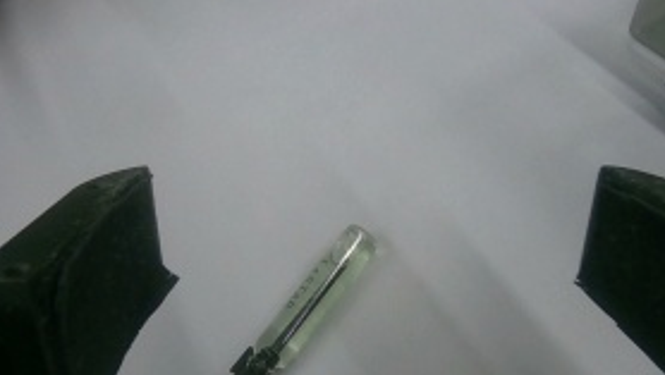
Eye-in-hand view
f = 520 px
1. Find the depth of the spot at pixel (513, 96). [millimeters] Digits only.
161
2. What's the z-distance of the spot at pixel (556, 206) from the camera in millimeters? Digits only.
140
3. Which has the lower depth value, the spot at pixel (534, 268) or the spot at pixel (302, 84)?
spot at pixel (534, 268)
